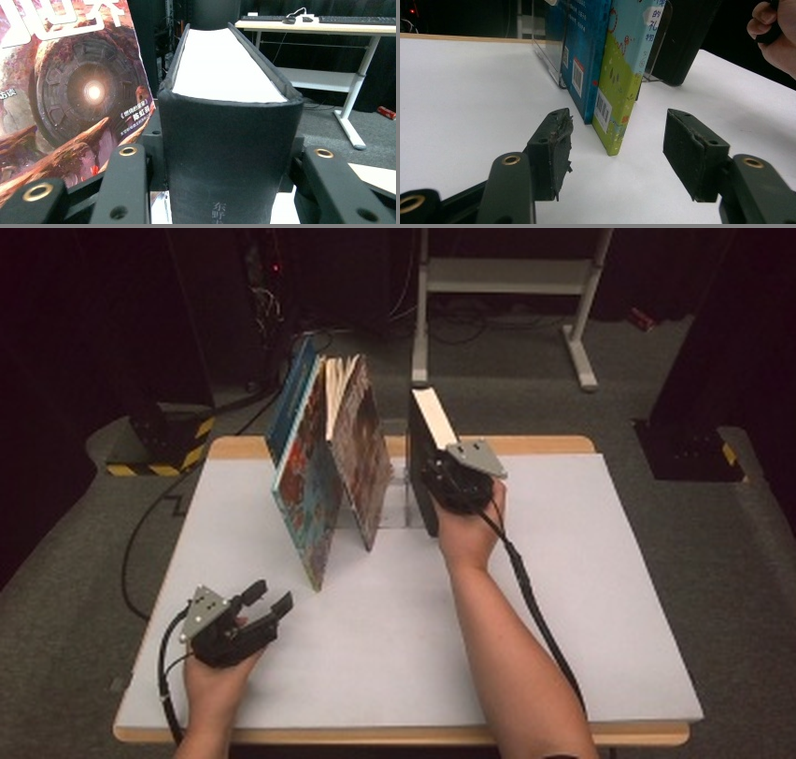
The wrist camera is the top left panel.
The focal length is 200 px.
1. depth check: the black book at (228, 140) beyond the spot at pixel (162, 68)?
No.
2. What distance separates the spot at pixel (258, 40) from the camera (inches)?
The camera is 59.5 in from the spot at pixel (258, 40).
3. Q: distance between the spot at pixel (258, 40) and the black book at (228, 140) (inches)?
Just about 63.4 in.
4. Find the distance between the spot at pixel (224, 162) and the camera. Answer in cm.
The spot at pixel (224, 162) sits about 6.2 cm away.
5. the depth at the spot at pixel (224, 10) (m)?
Roughly 1.377 m from the viewpoint.
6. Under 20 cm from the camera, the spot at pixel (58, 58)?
Yes.
